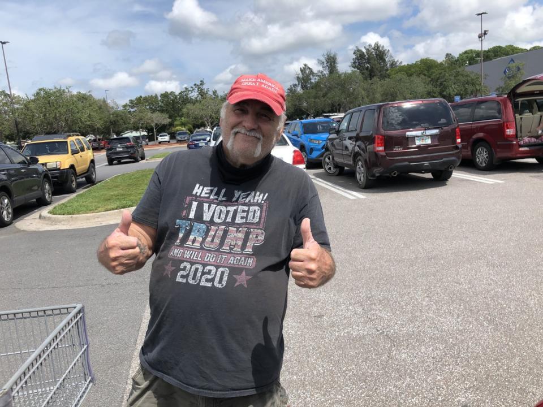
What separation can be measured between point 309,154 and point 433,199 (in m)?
7.04

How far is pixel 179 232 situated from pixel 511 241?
527 cm

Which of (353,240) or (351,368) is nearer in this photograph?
(351,368)

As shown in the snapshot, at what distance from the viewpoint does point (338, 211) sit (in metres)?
8.38

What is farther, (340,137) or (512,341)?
(340,137)

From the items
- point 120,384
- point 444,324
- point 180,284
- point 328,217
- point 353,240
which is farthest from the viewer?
point 328,217

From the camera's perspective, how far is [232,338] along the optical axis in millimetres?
1717

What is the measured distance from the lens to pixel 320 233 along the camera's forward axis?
186 centimetres

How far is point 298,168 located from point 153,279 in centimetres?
79

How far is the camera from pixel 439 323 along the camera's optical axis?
3.75 m

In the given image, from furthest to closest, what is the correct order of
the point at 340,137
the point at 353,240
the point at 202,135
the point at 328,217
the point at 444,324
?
the point at 202,135, the point at 340,137, the point at 328,217, the point at 353,240, the point at 444,324

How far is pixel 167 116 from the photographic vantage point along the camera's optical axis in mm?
71000

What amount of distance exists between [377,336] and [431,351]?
0.43 m

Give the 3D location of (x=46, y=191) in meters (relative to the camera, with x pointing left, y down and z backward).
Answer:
(5.75, -0.31, -11.63)

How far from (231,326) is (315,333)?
215 centimetres

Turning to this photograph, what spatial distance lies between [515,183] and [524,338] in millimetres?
7287

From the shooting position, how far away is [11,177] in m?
9.66

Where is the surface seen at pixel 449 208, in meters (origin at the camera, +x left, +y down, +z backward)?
(-3.05, 0.09, -7.82)

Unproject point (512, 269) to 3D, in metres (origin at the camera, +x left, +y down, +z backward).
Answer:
(-2.55, 0.70, -4.82)

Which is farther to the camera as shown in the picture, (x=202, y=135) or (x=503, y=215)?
(x=202, y=135)

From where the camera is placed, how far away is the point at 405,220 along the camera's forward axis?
23.7ft

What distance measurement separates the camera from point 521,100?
458 inches

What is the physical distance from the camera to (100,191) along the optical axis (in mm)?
12398
